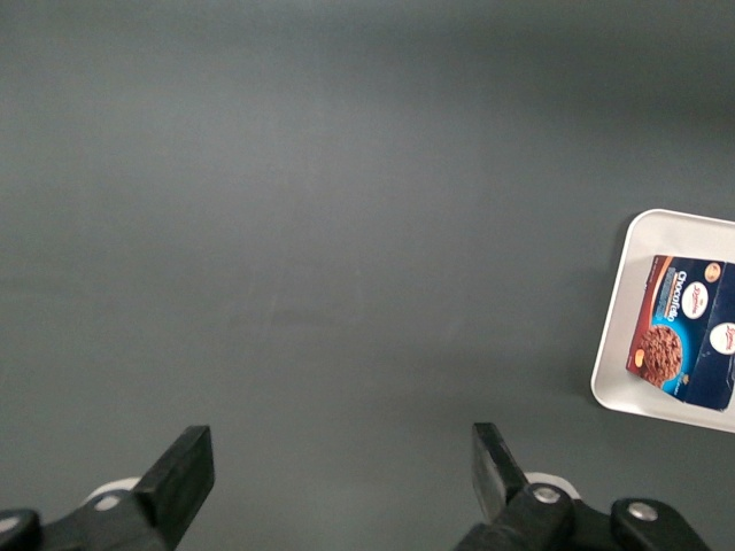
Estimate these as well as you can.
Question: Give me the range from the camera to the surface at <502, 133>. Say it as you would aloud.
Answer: twenty-two inches

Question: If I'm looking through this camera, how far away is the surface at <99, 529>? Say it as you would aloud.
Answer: four inches

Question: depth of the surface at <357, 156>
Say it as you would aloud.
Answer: twenty-three inches

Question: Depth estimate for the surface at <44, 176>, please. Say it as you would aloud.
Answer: twenty-four inches

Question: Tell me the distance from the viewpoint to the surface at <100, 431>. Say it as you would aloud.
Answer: twenty-five inches

